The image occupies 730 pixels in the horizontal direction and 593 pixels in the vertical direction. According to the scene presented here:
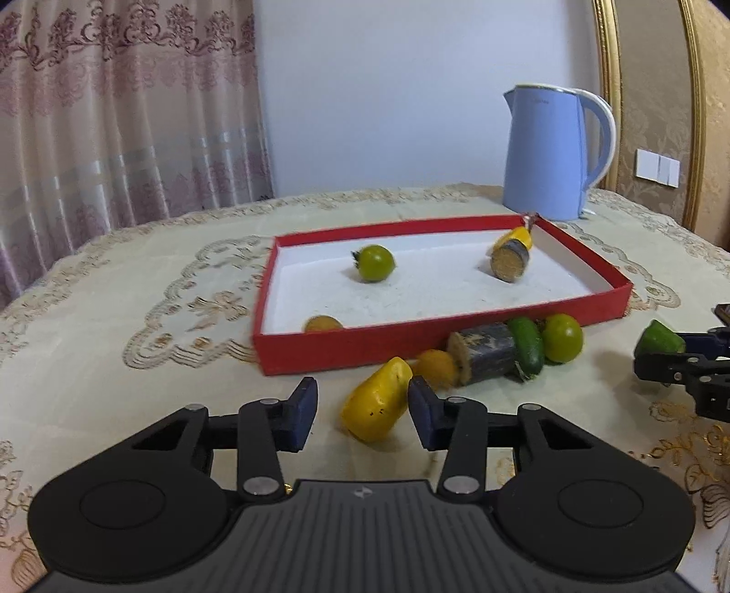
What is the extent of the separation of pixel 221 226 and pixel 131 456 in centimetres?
53.5

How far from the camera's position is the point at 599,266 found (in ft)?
0.923

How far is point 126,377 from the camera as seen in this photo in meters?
0.220

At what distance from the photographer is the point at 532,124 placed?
450mm

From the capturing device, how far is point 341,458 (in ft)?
0.533

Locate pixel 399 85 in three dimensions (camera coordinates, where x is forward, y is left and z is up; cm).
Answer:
(106.5, -13.6, 79.7)

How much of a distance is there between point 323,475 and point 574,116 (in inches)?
23.42

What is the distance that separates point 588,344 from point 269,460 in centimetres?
25.1

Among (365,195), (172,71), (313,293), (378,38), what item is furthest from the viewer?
(378,38)

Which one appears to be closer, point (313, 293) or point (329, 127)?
point (313, 293)

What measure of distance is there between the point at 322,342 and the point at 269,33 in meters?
1.404

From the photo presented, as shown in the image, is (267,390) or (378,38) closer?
(267,390)

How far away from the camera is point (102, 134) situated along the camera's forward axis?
25.68 inches

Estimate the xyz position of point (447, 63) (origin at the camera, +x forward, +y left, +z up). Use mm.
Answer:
(983, -307, 865)

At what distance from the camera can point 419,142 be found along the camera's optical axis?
1.164m

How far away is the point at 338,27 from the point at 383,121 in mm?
432

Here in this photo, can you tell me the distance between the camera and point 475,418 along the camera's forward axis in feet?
0.288

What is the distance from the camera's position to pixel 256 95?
1.151m

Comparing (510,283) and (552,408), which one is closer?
(552,408)

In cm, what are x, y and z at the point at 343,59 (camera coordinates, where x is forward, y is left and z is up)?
(104.1, 6.9, 91.1)

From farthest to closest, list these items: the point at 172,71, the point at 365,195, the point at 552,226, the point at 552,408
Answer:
the point at 172,71 → the point at 365,195 → the point at 552,226 → the point at 552,408

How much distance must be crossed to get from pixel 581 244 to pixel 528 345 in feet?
0.631

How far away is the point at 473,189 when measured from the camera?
661mm
